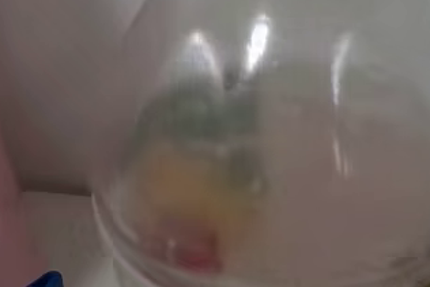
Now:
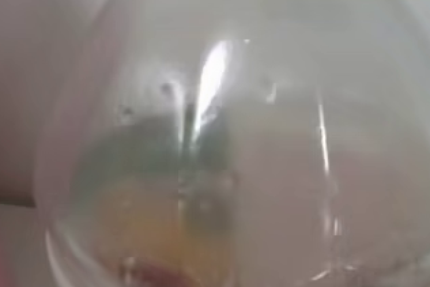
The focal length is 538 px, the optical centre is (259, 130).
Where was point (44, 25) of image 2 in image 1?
[72, 18]
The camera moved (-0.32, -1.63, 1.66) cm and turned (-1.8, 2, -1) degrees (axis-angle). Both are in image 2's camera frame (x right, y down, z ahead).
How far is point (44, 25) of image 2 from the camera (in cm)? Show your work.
Match in image 1: (72, 18)
Lens distortion: small
Without the rotation = (72, 18) rotated by (1.8, -2, 1) degrees = (51, -5)
Parallax in y = -5 - 25 = -30 px
Pixels from centre = -5 - 130 = -135 px
Depth = (focal length * move down - pixels from centre * move ahead) / parallax = (538 * (-1.63) - (-135) * 1.66) / (-30) = (-876.94 - (-224.1)) / (-30) = -652.84 / (-30) = 21.8 cm
